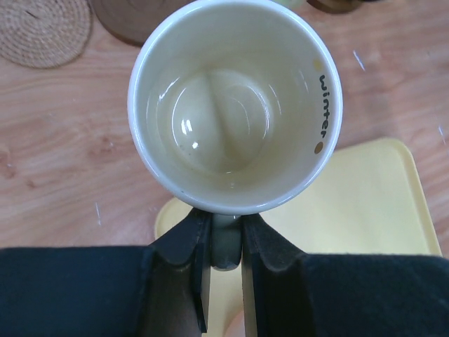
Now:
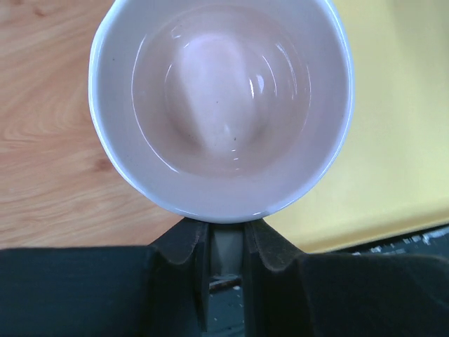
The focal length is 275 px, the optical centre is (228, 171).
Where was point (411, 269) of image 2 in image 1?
on the gripper
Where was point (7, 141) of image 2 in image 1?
out of view
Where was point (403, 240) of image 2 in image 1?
out of view
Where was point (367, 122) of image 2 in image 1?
hidden
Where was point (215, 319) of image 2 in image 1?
out of view
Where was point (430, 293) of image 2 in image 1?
on the gripper
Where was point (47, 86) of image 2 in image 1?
hidden
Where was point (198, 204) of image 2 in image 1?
moved
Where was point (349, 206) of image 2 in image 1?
out of view
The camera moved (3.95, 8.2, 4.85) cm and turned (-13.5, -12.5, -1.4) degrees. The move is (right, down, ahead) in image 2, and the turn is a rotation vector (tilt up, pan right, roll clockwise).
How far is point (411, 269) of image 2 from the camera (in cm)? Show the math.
In image 1: it moves with the camera, so can't triangulate
Depth by eye ~ 3.2 cm
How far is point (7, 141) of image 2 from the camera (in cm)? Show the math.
In image 1: out of view, so can't triangulate
Depth by eye ~ 25.1 cm
